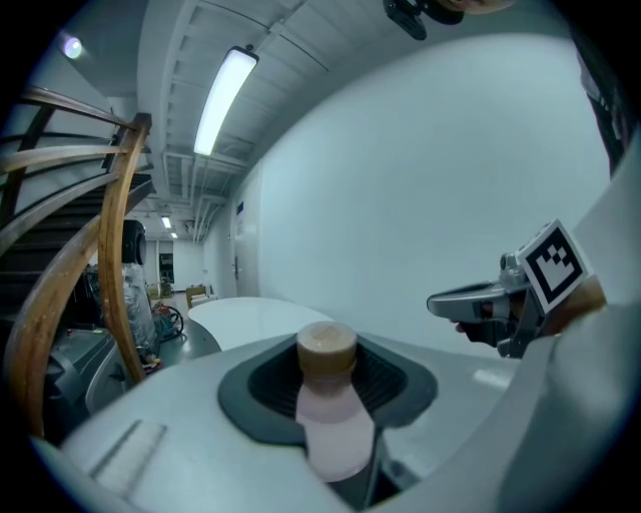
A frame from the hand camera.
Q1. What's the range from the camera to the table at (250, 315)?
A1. Depth: 0.746 meters.

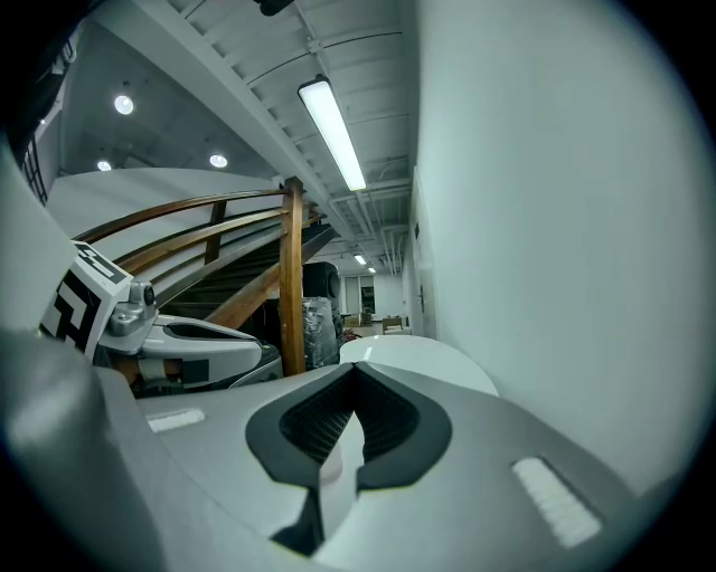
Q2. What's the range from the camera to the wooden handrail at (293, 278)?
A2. Depth: 1.380 meters.

